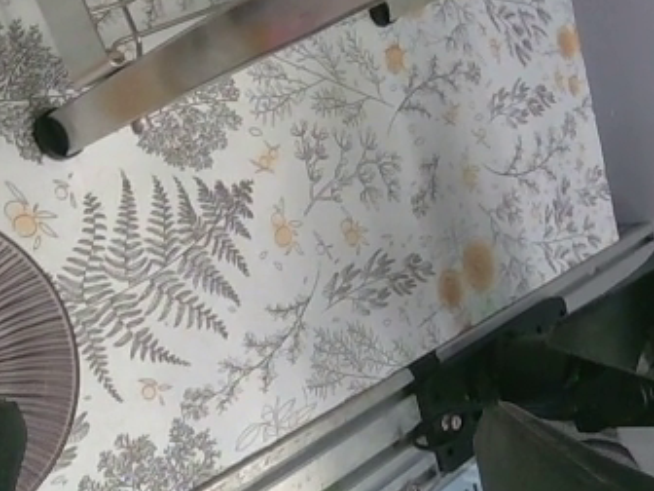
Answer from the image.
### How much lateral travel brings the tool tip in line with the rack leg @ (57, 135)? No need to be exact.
9 cm to the left

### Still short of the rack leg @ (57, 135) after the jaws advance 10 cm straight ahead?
yes

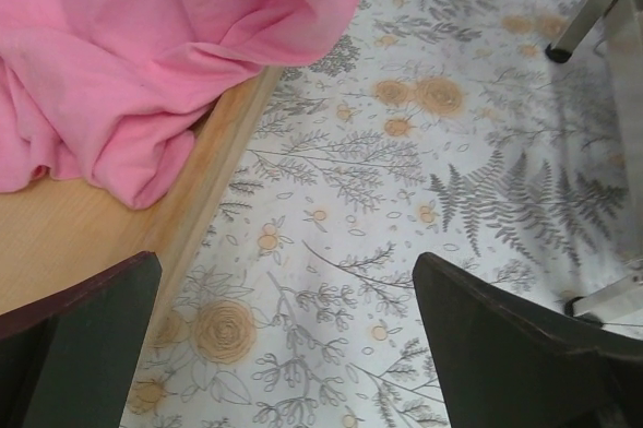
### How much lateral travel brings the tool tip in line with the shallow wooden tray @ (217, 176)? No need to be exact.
5 cm to the left

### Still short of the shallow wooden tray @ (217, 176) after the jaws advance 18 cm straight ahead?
no

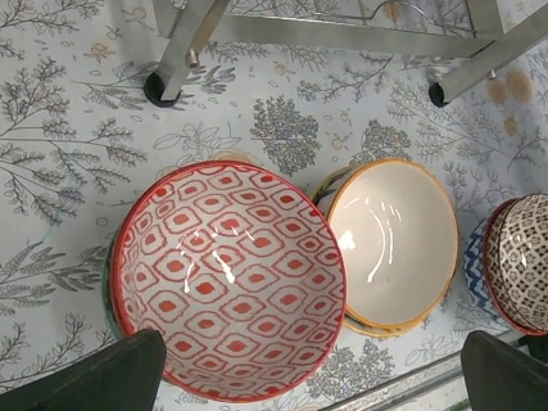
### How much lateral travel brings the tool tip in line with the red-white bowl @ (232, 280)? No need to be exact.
5 cm to the left

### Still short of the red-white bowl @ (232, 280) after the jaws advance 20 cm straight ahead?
no

